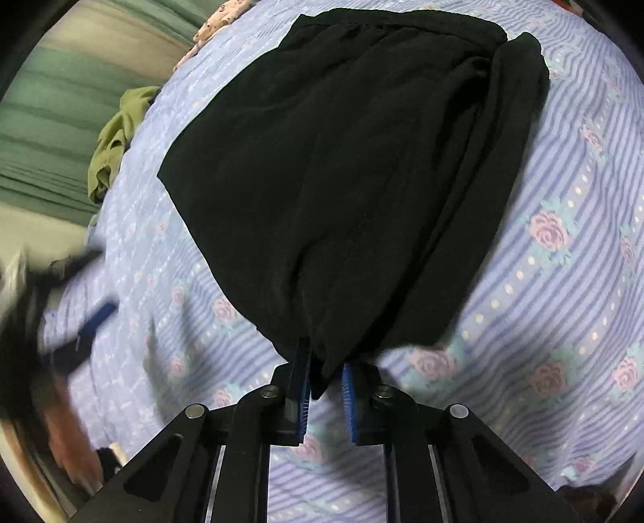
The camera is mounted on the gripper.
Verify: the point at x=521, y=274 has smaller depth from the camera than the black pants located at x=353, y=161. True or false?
true

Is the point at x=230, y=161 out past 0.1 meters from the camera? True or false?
true

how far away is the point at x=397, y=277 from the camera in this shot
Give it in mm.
roughly 97 millimeters

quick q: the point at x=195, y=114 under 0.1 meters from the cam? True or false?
false

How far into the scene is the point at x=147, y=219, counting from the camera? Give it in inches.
roughly 10.0 inches

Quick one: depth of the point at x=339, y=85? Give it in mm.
roughly 125 millimeters

